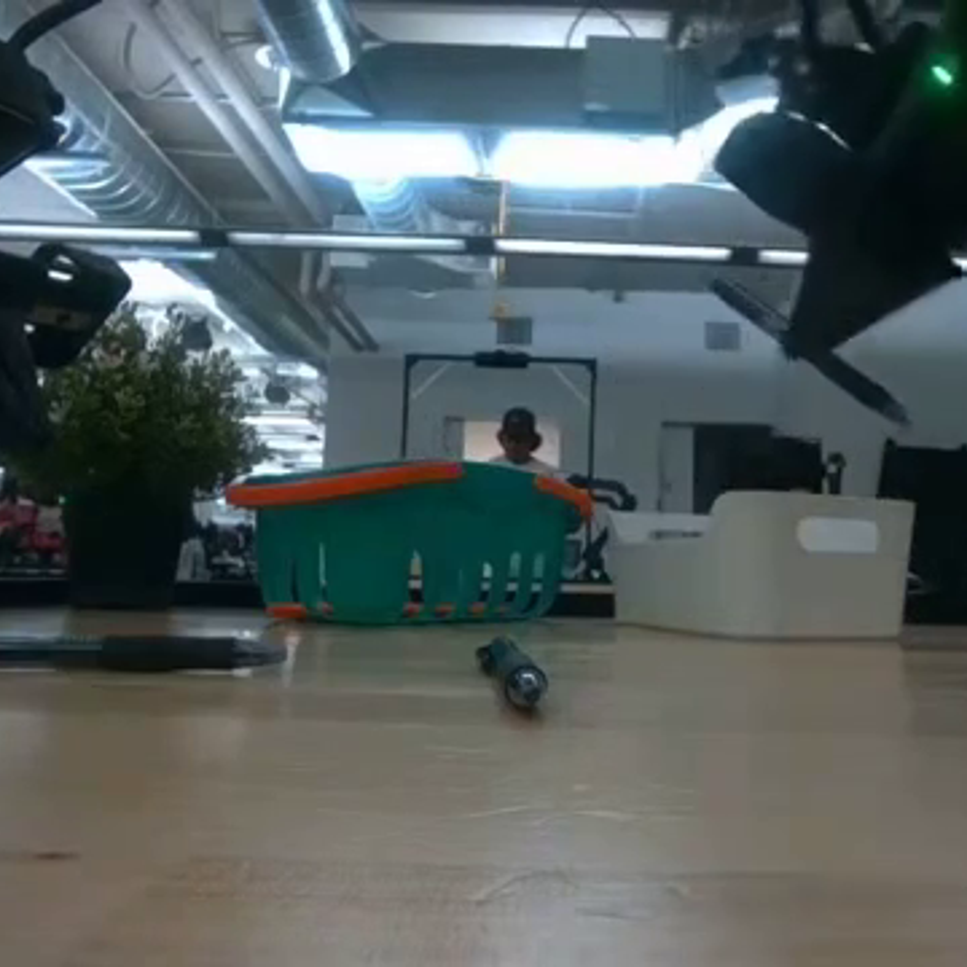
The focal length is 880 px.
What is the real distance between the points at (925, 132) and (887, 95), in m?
0.029
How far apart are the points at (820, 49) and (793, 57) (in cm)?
1.2
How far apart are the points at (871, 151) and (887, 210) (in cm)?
5.0
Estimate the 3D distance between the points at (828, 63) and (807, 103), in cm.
2.3
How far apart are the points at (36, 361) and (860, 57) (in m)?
0.375
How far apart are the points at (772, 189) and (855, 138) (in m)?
0.072
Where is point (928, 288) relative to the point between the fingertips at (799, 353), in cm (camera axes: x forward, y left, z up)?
-3.5, -4.9, 2.4
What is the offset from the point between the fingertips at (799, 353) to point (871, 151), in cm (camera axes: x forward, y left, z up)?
-7.0, -1.2, 7.2
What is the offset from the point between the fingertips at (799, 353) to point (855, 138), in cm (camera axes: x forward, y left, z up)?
-6.6, -0.6, 7.9
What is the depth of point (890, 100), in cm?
35.3
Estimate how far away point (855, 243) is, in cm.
32.5
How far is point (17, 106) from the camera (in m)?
0.293
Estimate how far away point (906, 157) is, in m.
0.345
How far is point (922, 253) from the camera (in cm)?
38.6
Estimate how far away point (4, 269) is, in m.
0.312
